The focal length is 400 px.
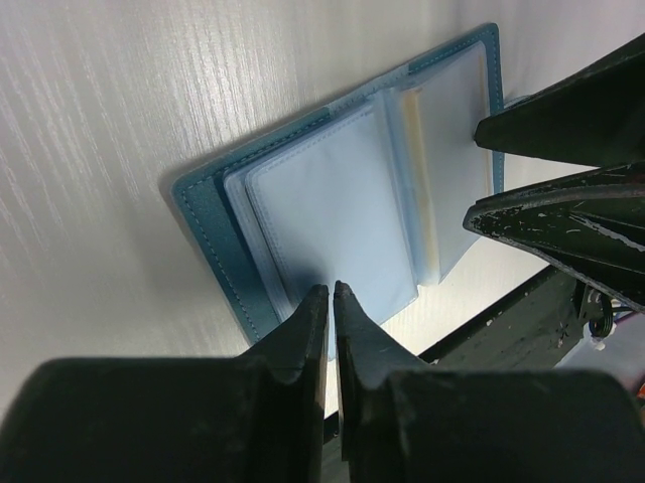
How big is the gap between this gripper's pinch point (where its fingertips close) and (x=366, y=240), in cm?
2.8

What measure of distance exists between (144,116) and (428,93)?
10.6 centimetres

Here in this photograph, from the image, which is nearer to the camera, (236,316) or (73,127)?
(73,127)

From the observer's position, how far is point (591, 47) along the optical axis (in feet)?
0.75

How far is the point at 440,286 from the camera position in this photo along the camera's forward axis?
0.715 ft

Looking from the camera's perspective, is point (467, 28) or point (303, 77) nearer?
point (303, 77)

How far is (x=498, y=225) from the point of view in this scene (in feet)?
0.48

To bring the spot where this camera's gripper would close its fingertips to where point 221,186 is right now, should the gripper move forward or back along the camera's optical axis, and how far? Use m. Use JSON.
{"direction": "back", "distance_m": 0.028}

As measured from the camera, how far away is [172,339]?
0.13m

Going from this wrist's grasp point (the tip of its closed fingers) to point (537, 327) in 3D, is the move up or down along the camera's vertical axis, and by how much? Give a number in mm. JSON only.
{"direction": "down", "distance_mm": 50}

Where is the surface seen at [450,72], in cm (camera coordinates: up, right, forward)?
(7.0, 5.1, 16.3)

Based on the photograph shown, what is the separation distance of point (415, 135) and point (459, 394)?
0.462 ft

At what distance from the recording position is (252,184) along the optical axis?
123mm

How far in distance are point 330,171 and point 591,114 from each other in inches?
4.29

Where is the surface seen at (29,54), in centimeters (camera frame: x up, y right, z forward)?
(4.2, -6.6, 8.6)

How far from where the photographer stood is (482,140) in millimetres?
181

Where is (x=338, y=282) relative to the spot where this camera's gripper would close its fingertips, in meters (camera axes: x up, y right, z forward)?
(0.004, 0.003, 0.003)

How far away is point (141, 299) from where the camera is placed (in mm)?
119

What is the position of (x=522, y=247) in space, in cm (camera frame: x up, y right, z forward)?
(-0.2, 7.4, 14.8)

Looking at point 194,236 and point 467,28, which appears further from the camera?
point 467,28

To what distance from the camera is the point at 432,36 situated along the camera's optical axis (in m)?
0.15

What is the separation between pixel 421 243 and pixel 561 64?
5.36 inches

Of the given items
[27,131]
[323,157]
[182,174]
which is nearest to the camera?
[27,131]

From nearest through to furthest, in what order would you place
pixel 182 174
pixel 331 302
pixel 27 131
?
pixel 27 131
pixel 182 174
pixel 331 302

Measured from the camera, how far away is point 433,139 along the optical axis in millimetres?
166

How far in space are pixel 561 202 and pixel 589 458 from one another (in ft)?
0.39
